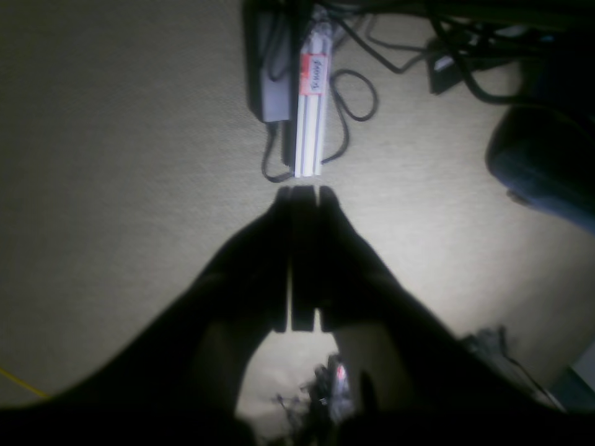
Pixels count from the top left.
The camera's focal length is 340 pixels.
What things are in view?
Dark gripper, cables, white labelled strip, dark blue object, grey surface, yellow line

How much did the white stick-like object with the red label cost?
I can't tell its price from the photo.

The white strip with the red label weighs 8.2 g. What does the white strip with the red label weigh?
8.2 g

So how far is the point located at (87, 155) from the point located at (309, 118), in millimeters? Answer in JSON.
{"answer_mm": 443}

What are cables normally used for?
Carrying power or data

